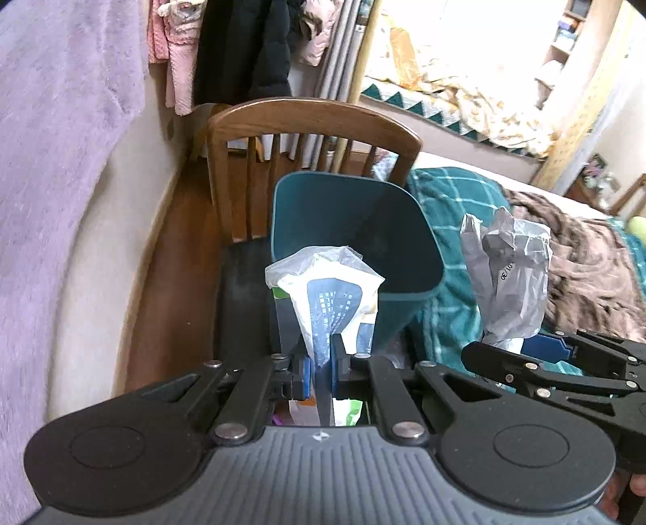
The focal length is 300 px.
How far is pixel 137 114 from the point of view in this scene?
17.71 inches

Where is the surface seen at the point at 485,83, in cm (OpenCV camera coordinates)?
(95.8, -107.6, 133.5)

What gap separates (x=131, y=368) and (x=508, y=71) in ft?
9.72

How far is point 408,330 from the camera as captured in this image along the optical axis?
24.81 inches

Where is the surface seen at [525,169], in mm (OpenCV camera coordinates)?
(1436, -694, 1690)

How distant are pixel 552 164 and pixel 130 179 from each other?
2.38 metres

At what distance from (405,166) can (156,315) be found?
0.94m

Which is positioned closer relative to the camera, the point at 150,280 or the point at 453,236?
the point at 453,236

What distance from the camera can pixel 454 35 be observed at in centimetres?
146.5

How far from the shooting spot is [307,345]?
11.1cm

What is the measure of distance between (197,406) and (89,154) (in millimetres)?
510

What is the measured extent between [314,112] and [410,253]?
0.32 meters

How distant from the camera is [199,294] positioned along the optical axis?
104.5cm

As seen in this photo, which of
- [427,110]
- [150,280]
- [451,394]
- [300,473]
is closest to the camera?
[300,473]

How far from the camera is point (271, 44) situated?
0.65 metres

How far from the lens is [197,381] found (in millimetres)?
80

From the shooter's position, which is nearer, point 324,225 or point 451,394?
point 451,394

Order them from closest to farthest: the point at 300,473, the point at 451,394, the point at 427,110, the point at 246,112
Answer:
the point at 300,473, the point at 451,394, the point at 246,112, the point at 427,110

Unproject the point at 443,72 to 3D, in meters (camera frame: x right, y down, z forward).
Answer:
(0.660, -1.051, 1.282)

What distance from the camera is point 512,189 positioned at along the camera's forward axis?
2.799 ft

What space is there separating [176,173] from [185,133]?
0.754 ft

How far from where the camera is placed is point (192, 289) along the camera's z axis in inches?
41.32

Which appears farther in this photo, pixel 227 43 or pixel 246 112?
pixel 227 43
